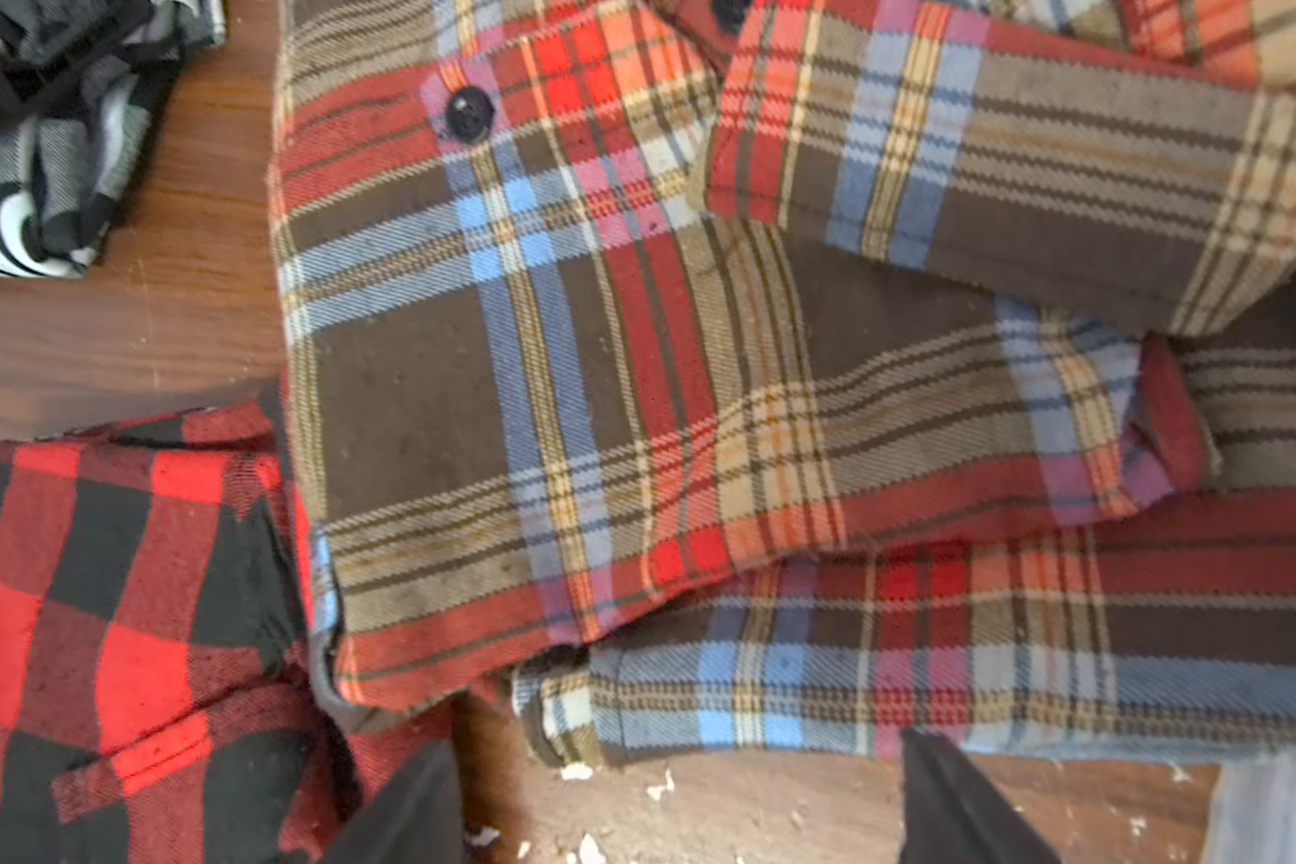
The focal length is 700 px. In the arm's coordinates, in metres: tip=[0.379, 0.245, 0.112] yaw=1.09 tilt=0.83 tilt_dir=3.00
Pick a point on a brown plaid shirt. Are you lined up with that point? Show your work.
Brown plaid shirt: pixel (601, 292)
Where the gripper would land if lowered vertically: (758, 714)
Offset right in the image ≈ -0.035 m
Offset up in the image ≈ 0.098 m
Image right, in the arm's axes = (cos(yaw), sin(yaw)) = (cos(1.09), sin(1.09)) = (0.462, 0.887)
Image up, in the arm's axes = (-sin(yaw), cos(yaw)) = (-0.887, 0.462)
Move = offset right × image right + offset up × image up = -0.035 × (0.462, 0.887) + 0.098 × (-0.887, 0.462) = (-0.103, 0.014) m
New position = tip + move = (0.379, 0.245) + (-0.103, 0.014) = (0.276, 0.259) m
Distance to move = √((-0.103)² + 0.014²) = 0.104 m
Lined up (within 0.02 m)? 0.104 ≥ 0.02, so no
